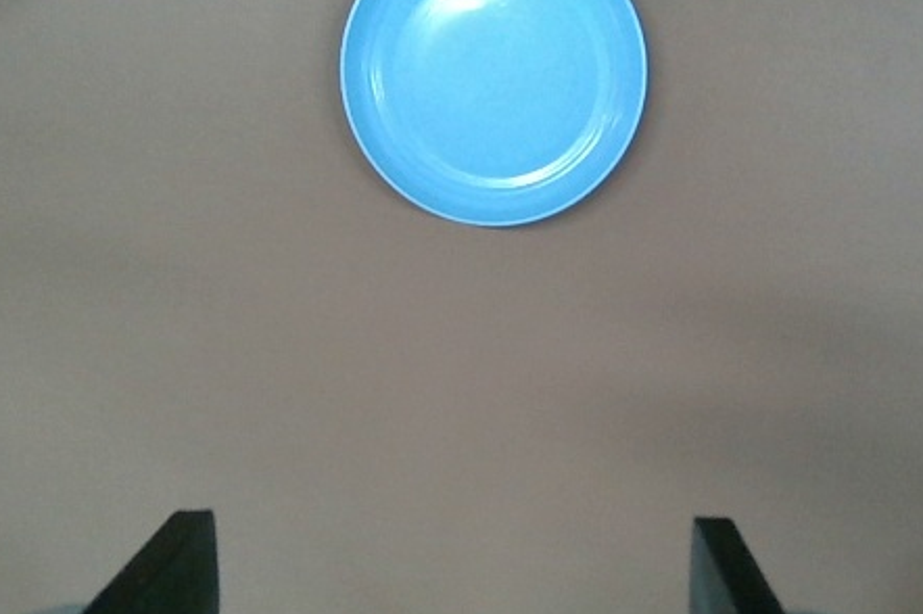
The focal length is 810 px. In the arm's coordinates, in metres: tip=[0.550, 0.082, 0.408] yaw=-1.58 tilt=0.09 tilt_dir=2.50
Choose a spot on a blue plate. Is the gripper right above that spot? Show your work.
Blue plate: pixel (493, 40)
Spot straight below the gripper: (525, 219)
Offset right in the picture ~ -0.020 m
Offset up in the picture ~ 0.118 m
Picture right, in the arm's axes = (cos(yaw), sin(yaw)) = (cos(-1.58), sin(-1.58)) = (-0.009, -1.000)
Picture up, in the arm's axes = (-sin(yaw), cos(yaw)) = (1.000, -0.009)
Move = offset right * picture right + offset up * picture up = -0.020 * (-0.009, -1.000) + 0.118 * (1.000, -0.009) = (0.118, 0.019) m
New position = tip + move = (0.550, 0.082) + (0.118, 0.019) = (0.668, 0.101) m
Distance to move = sqrt(0.118**2 + 0.019**2) = 0.120 m
Lined up (within 0.02 m)? 0.120 >= 0.02, so no
